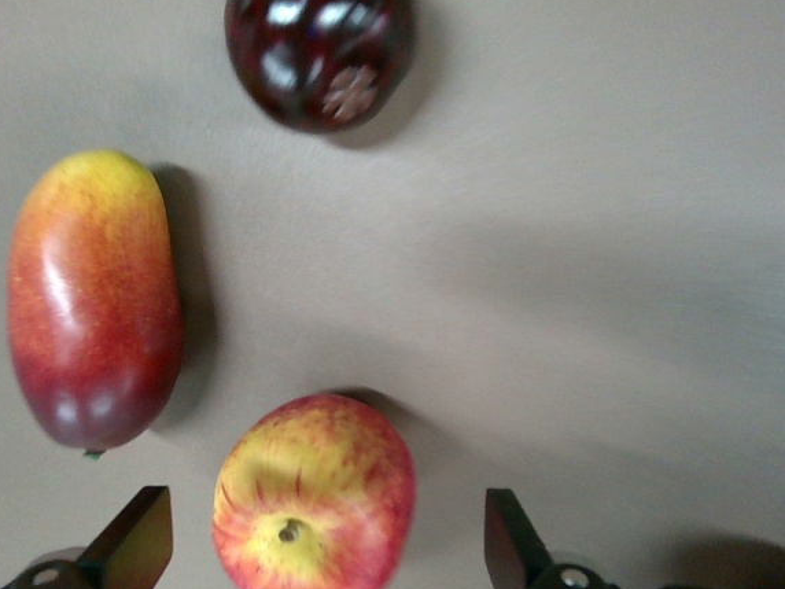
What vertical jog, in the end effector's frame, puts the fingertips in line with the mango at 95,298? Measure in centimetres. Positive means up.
6.6
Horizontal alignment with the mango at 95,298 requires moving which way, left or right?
left
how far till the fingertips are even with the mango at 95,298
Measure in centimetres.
3.0
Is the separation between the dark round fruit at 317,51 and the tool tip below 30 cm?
Yes
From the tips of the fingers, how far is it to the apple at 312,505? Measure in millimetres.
6
